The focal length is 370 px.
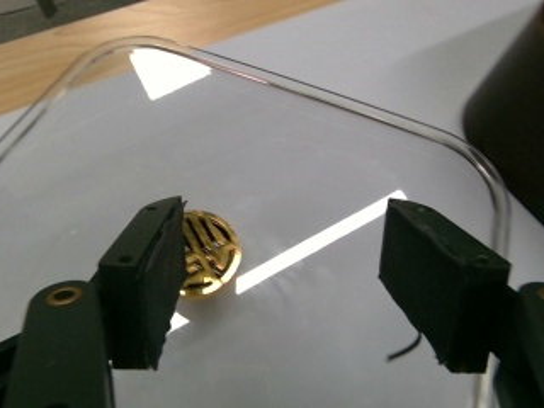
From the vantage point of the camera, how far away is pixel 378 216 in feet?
0.61

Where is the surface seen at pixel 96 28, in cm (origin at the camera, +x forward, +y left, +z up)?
(25.2, 12.4, 12.4)

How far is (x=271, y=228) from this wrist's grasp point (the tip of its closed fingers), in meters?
0.07

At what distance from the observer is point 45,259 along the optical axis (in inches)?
6.37

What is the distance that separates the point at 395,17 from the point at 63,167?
0.24m

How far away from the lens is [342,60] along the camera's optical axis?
24.0cm

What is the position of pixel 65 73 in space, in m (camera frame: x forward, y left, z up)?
(0.222, 0.129, 0.081)

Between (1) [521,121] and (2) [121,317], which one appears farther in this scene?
(1) [521,121]

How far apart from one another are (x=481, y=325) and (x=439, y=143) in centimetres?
16.0

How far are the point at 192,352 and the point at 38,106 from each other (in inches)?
6.45

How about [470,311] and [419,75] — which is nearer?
[470,311]

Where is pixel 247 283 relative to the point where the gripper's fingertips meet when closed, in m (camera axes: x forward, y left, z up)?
(0.051, 0.014, -0.028)

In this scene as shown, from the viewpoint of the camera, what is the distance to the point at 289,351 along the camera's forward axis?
0.15 meters

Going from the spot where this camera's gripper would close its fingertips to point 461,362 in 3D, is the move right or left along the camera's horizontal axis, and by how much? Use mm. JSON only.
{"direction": "right", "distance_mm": 34}

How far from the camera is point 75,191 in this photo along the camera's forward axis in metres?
0.18

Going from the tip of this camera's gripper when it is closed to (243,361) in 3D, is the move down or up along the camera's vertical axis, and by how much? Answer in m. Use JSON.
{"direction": "down", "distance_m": 0.057}

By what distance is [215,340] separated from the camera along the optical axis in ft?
0.50

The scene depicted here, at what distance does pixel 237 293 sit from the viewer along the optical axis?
16.2 cm

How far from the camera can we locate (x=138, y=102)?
209mm

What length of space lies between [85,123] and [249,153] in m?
0.09

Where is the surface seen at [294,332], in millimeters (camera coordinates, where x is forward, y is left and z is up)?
(157, -10, -54)

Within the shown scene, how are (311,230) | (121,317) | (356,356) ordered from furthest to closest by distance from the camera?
(311,230) → (356,356) → (121,317)

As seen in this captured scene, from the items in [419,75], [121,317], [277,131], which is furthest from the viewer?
[419,75]

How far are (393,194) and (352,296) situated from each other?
0.195 feet

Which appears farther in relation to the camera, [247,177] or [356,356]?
[247,177]

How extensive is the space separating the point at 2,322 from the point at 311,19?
0.26m

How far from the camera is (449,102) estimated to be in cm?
22.7
